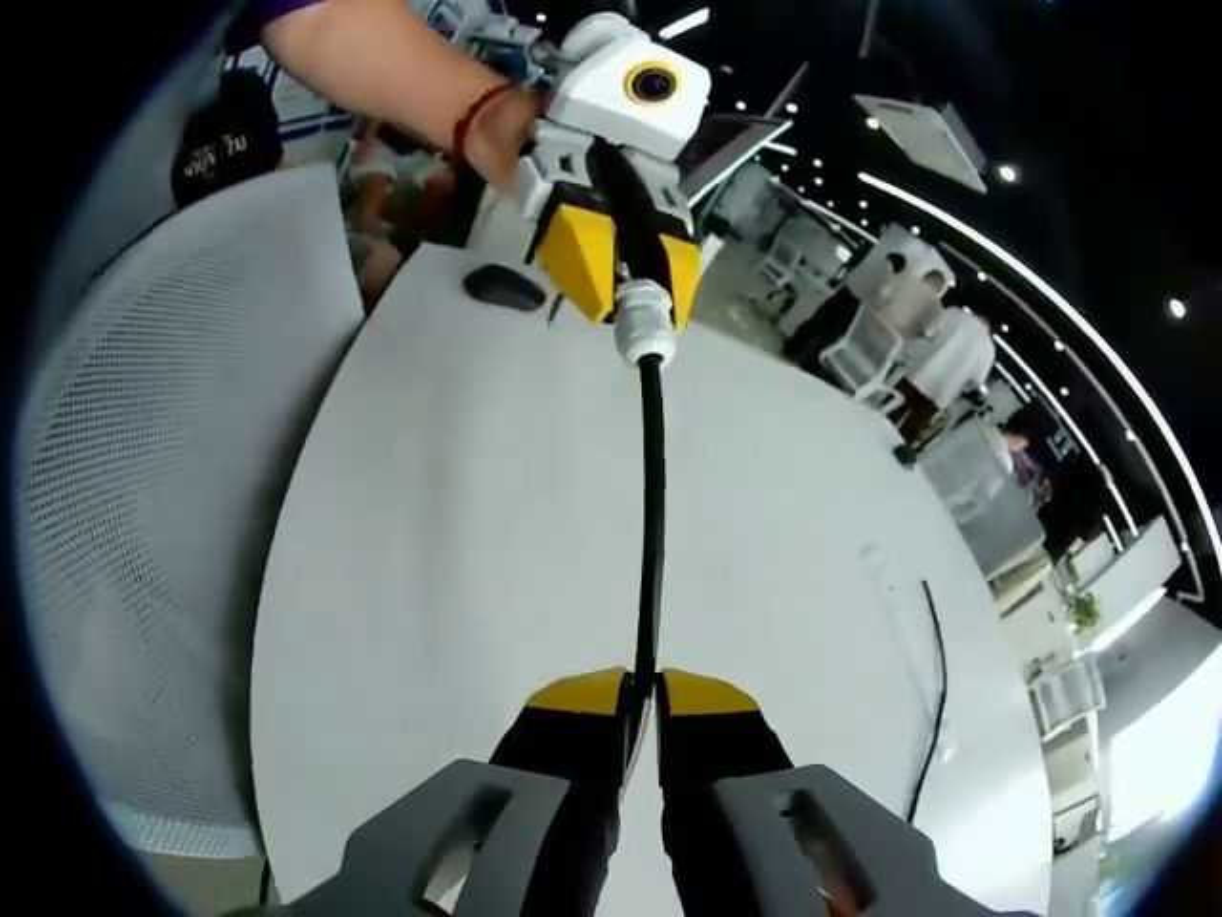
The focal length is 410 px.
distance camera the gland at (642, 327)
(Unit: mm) 118 mm.
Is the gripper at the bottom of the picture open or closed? The gripper is closed, with its tips pinching together.
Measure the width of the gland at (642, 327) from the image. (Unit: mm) Roughly 18 mm.
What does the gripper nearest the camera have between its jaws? A black cable.
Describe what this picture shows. A fisheye view over a white table shows two yellow-tipped grippers at either end of a black cable with a white fitting, with a person's arm by the far one and people and chairs in the background.
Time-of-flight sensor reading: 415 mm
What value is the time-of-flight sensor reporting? 415 mm
